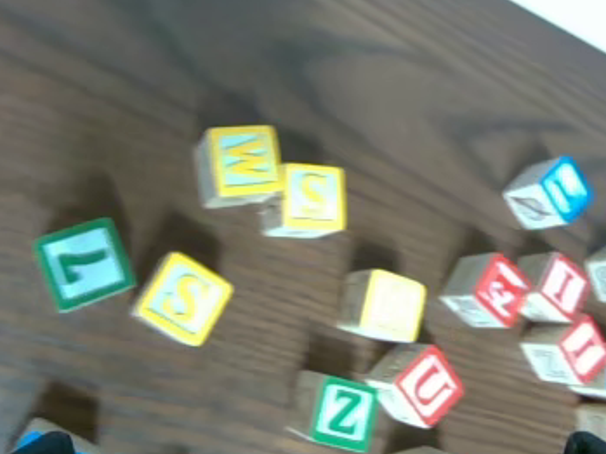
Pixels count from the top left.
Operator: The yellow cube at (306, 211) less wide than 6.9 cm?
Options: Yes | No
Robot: Yes
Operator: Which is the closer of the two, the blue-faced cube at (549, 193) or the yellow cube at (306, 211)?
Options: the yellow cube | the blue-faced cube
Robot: the yellow cube
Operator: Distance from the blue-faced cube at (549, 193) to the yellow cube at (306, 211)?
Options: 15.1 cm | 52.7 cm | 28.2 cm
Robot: 15.1 cm
